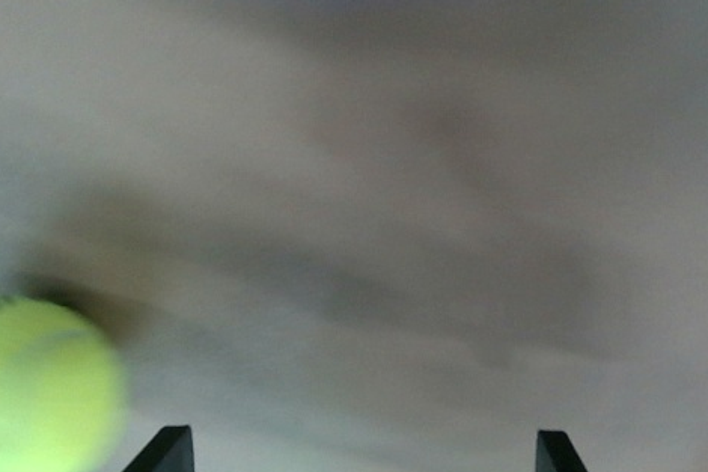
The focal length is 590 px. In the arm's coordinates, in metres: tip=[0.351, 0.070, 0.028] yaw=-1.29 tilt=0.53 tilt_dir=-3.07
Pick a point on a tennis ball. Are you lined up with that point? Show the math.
Tennis ball: at (21, 376)
Spot straight below the gripper: (387, 350)
Offset right in the picture ≈ -0.098 m
Offset up in the picture ≈ 0.017 m (as if seen from straight overhead; perspective puts the point's pixel below the landing spot)
Picture right, in the arm's axes = (cos(yaw), sin(yaw)) = (cos(-1.29), sin(-1.29)) = (0.277, -0.961)
Picture up, in the arm's axes = (-sin(yaw), cos(yaw)) = (0.961, 0.277)
Move = offset right × picture right + offset up × picture up = -0.098 × (0.277, -0.961) + 0.017 × (0.961, 0.277) = (-0.011, 0.099) m
Target = tip + move = (0.351, 0.070) + (-0.011, 0.099) = (0.340, 0.169) m
Distance to move = √((-0.011)² + 0.099²) = 0.100 m
Lined up (within 0.02 m)? 0.100 ≥ 0.02, so no
